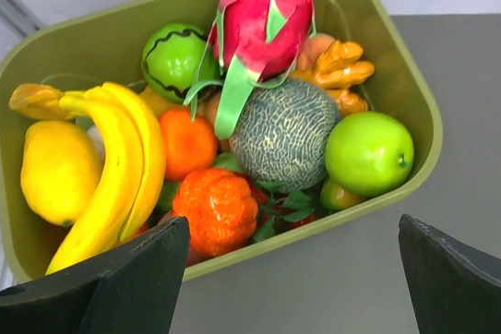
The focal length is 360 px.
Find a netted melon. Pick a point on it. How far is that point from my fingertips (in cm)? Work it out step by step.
Where the fingertips would meet: pixel (293, 224), depth: about 14.9 cm
Netted melon: pixel (287, 122), depth: about 32.9 cm
Ahead = object depth - fingertip depth = 32.9 - 14.9 = 18.0 cm
Right of the fingertips: about -0.4 cm
Down from the fingertips: about -7.0 cm
Distance = sqrt(ahead^2 + right^2 + down^2) = sqrt(18.0^2 + (-0.4)^2 + (-7.0)^2) = 19.3 cm
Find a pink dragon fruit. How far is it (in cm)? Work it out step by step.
Position in the image: (264, 22)
Opposite edges: (214, 24), (290, 69)
Size in pixels = sqrt((290 - 214)^2 + (69 - 24)^2) = 88 px
Actual size: about 8.1 cm
Distance from the camera = focal length * actual size / size in pixels = 360 * 8.1 / 88 = 33.1 cm
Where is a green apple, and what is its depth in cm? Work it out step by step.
Position in the image: (369, 151)
Opposite edges: (326, 154), (413, 154)
Size in pixels = 413 - 326 = 87 px
Actual size: about 7.7 cm
Distance from the camera = focal length * actual size / size in pixels = 360 * 7.7 / 87 = 31.9 cm
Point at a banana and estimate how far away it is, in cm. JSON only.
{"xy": [92, 236], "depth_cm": 28.1}
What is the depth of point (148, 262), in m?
0.108
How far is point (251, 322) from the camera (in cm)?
42.3
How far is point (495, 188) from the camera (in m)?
0.469
